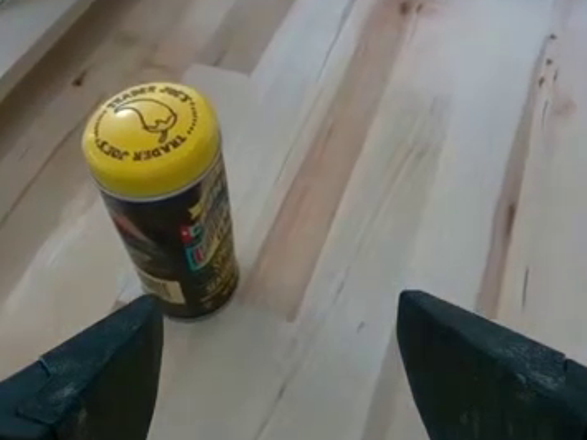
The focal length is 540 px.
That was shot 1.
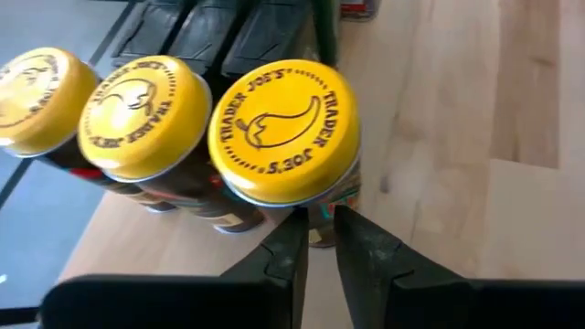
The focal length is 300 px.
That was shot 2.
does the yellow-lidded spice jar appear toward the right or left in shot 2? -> Left.
